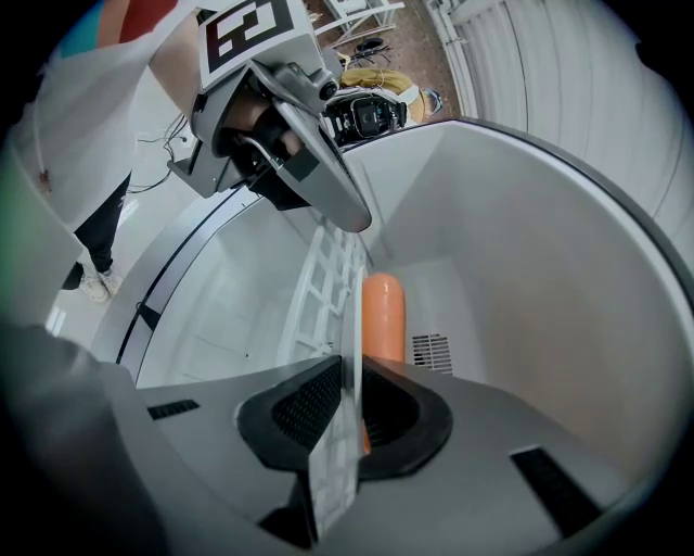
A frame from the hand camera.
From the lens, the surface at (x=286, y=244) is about 25.9 cm away.
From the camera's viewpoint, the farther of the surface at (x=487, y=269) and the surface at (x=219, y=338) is the surface at (x=219, y=338).
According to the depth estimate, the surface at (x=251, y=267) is 30.6 cm from the camera.
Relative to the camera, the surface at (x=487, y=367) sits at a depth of 15.0 cm.
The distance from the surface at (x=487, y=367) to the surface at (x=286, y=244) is 33.6 cm.
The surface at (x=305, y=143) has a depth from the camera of 8.7 cm.
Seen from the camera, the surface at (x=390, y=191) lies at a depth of 18.4 cm.
